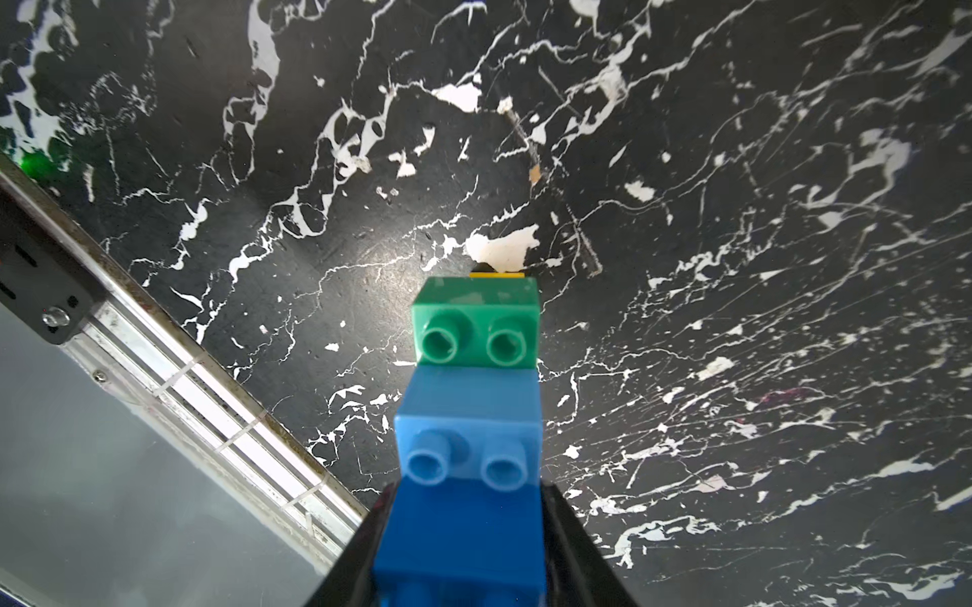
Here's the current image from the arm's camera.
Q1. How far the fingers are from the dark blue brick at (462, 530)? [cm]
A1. 3 cm.

